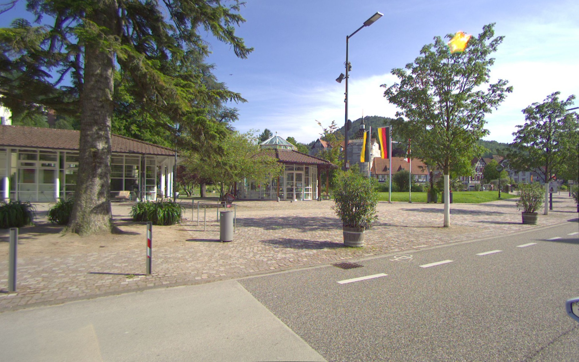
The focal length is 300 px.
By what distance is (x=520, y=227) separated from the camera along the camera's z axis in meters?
11.6

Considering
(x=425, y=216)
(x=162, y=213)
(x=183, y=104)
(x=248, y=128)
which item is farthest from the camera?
(x=248, y=128)

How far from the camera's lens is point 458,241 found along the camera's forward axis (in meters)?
8.36

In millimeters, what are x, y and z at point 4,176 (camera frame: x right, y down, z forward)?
(-17040, -410, 17607)

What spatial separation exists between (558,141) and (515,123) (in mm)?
2838

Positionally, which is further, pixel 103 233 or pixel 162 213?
pixel 162 213

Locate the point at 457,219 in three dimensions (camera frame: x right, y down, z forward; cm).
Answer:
(747, 158, 1333)

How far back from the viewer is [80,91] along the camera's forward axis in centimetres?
825

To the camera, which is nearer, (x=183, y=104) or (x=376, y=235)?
(x=183, y=104)

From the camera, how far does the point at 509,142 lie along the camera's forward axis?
19538mm

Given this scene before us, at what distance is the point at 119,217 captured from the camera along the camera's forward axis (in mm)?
11589

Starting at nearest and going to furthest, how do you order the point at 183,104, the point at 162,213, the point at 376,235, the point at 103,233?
the point at 183,104
the point at 103,233
the point at 376,235
the point at 162,213

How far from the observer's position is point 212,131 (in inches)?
326

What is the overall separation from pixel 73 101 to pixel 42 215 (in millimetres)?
4717

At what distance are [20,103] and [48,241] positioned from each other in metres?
4.76

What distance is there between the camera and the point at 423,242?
817cm

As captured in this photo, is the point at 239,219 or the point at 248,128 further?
the point at 248,128

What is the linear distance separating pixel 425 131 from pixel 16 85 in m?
13.6

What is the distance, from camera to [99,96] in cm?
840

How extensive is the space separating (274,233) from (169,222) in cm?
422

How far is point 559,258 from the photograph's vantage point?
6.28m

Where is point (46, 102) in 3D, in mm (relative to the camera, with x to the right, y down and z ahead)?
(-7539, -2390, 9118)

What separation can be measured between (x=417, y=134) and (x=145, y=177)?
1927 centimetres
